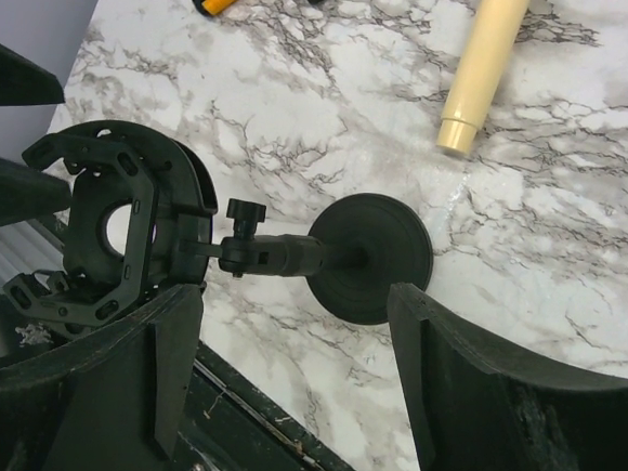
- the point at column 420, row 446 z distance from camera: 0.108 metres
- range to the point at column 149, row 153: 0.191 metres
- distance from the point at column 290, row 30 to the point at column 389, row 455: 0.392 metres
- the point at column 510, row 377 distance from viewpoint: 0.067 metres
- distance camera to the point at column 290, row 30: 0.410 metres
